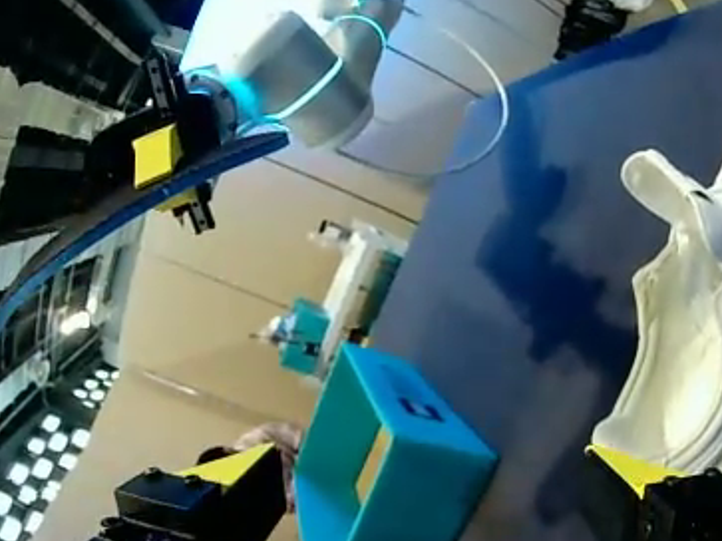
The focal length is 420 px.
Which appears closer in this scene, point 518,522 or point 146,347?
point 518,522

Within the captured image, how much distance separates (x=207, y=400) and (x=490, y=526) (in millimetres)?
2616

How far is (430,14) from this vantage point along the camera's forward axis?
2000mm

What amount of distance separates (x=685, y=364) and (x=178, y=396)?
113.37 inches

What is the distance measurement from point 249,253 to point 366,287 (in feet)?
2.42

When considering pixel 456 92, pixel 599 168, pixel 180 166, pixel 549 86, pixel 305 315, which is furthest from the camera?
pixel 456 92

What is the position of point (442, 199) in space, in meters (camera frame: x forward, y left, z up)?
(0.969, -0.189, 0.168)

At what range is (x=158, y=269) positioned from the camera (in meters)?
2.36

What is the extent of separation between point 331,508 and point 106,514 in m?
1.76

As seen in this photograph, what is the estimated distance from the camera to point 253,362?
2.58m

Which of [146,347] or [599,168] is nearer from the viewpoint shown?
[599,168]

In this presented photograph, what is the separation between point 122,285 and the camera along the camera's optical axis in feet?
19.28

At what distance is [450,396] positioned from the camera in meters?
0.60

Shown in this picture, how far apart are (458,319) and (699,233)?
1.604ft

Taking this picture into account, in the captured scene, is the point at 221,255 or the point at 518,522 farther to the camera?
the point at 221,255

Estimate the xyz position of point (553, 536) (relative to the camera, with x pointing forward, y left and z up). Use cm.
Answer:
(31.1, -17.4, -25.4)

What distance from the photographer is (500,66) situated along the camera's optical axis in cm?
211.4

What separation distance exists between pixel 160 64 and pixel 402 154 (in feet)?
6.89

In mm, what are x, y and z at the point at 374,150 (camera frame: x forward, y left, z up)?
(2233, -62, 655)

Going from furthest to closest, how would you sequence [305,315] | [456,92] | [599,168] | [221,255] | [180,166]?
[221,255], [456,92], [305,315], [599,168], [180,166]

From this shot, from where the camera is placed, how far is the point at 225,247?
2355mm

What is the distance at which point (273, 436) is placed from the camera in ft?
5.69

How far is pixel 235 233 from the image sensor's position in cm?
233.5
